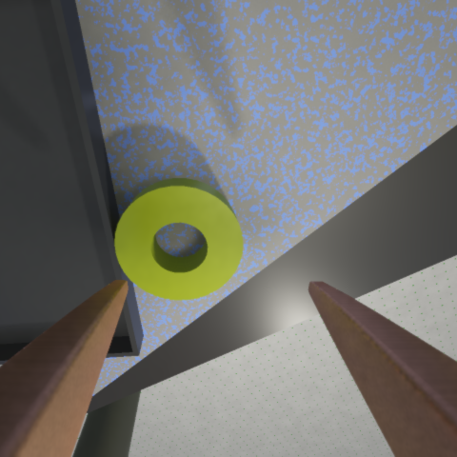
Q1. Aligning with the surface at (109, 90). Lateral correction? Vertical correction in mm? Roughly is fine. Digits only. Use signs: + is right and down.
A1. -54, -88

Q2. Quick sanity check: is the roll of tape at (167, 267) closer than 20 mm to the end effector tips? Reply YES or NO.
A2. NO

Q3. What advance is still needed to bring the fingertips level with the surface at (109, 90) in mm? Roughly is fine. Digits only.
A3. 41

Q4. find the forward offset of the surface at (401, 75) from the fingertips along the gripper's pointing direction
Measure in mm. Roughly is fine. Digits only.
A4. 43

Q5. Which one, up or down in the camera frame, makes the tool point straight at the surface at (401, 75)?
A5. up

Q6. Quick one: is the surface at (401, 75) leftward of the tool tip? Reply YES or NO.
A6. NO

